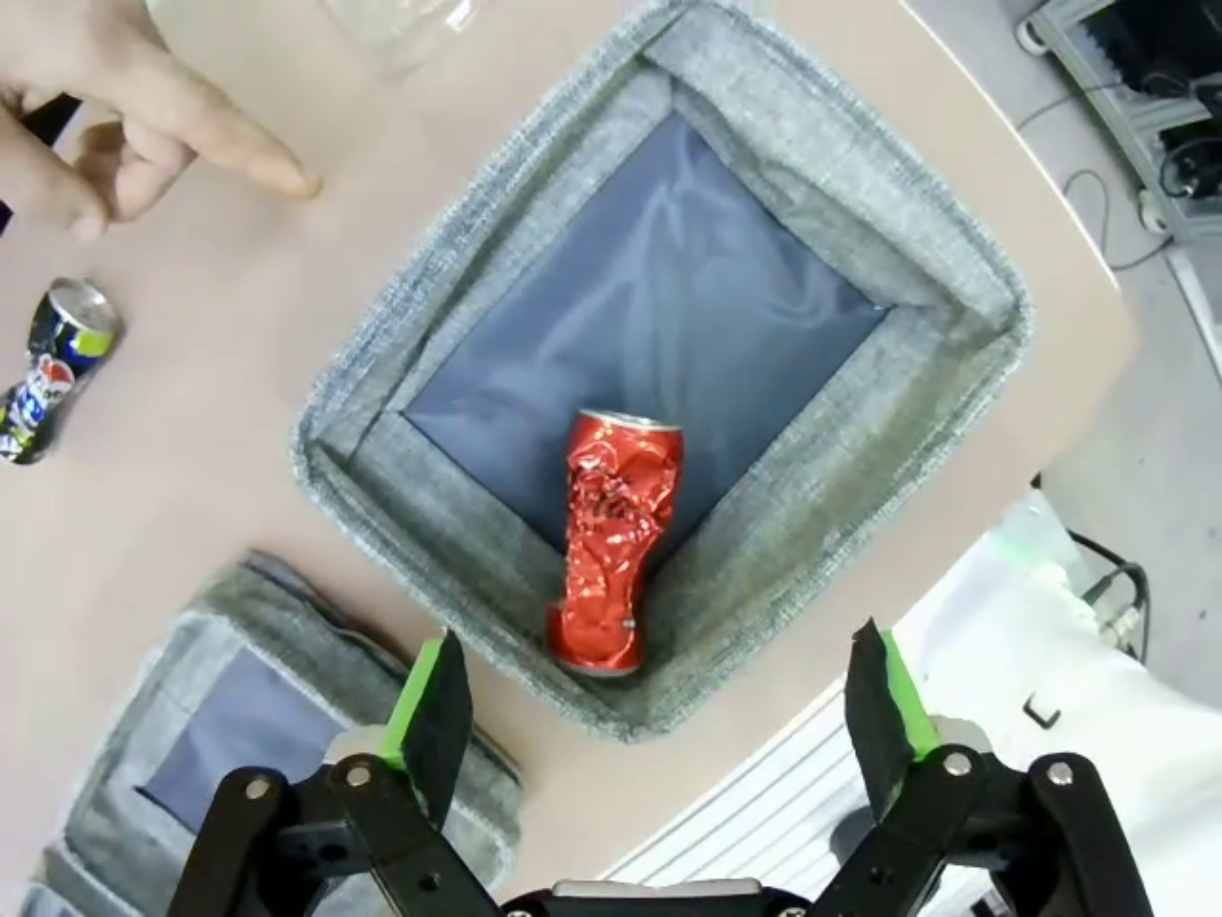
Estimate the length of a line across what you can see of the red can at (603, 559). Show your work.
Real size ≈ 12.1 cm
Edges: (580, 671), (634, 417)
Size in pixels = √((634 − 580)² + (671 − 417)²) = 260 px
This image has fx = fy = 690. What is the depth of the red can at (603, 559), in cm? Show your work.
Depth = focal length × real size / size in pixels = 690 × 12.1 / 260 = 32.1 cm
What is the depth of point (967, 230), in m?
0.261
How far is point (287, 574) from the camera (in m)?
0.361
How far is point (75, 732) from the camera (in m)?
0.384
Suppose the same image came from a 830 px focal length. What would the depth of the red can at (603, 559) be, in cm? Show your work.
Depth = focal length × real size / size in pixels = 830 × 12.1 / 260 = 38.6 cm
